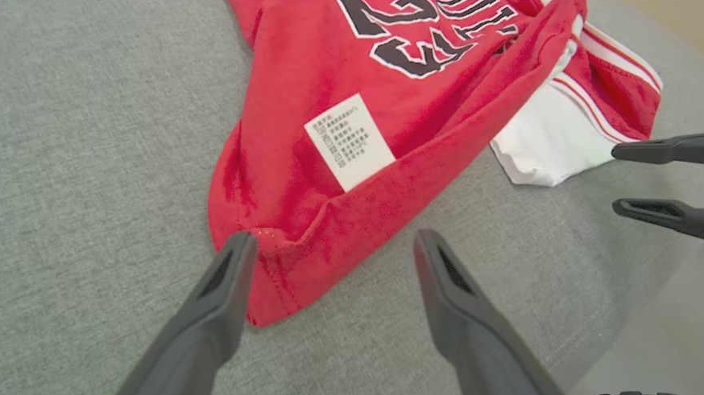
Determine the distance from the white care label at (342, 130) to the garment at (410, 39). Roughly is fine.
5 in.
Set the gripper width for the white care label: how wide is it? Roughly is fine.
1 in.
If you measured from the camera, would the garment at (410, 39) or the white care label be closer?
The white care label.
